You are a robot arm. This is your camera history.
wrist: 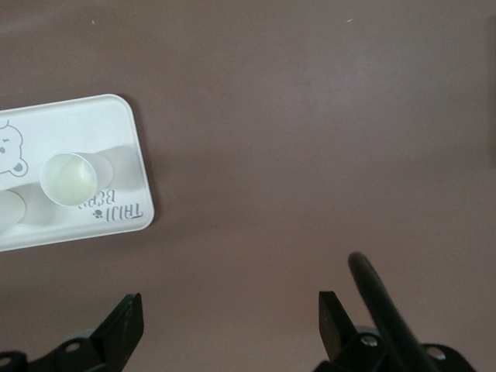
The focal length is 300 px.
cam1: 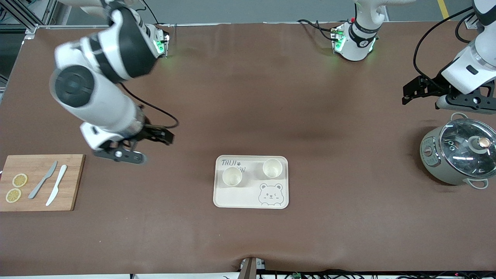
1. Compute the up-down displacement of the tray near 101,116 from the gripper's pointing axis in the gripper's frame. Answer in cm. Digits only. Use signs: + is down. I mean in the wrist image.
-13.4
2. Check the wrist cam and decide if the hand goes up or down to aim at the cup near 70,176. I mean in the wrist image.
up
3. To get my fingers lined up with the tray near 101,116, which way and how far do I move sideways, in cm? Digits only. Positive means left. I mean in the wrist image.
21.9
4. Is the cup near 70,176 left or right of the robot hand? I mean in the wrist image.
left
